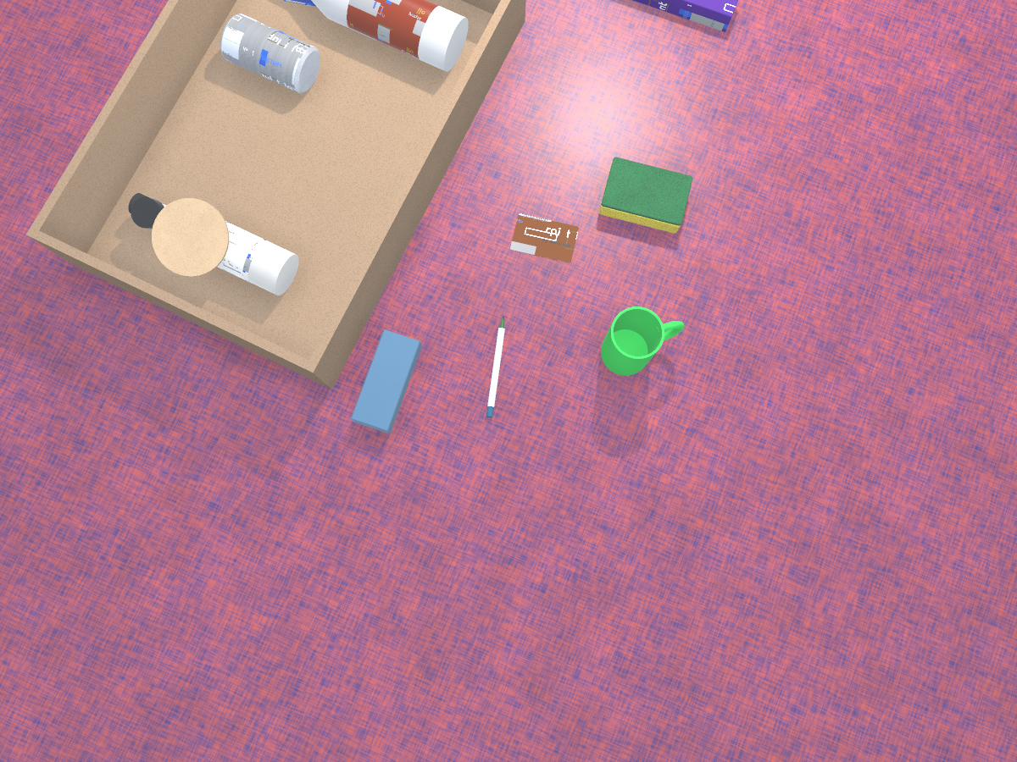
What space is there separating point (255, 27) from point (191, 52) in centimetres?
10.4

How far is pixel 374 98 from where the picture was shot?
1.253 m

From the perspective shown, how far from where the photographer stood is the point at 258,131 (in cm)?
124.3

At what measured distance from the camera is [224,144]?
4.065 feet

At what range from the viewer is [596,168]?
4.068 feet

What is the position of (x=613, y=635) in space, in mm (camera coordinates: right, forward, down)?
(133, 1127, 325)

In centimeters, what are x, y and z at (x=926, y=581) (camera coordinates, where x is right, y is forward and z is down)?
(54.0, 114.2, 25.9)

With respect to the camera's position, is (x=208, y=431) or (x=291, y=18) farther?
(x=291, y=18)

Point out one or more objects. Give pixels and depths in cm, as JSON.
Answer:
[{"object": "card", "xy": [544, 238], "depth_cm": 122.0}, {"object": "pen", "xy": [496, 369], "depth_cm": 117.8}]

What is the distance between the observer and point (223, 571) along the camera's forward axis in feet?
3.733

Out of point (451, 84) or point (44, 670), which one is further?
point (451, 84)

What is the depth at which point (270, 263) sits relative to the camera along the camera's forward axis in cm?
114.6

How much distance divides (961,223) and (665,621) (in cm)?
68.6

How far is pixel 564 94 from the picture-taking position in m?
1.259

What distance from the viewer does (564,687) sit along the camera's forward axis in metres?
1.115

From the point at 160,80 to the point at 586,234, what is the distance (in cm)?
61.2

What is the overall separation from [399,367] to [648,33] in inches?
23.93

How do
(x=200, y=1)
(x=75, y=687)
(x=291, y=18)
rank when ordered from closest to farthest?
(x=75, y=687), (x=200, y=1), (x=291, y=18)
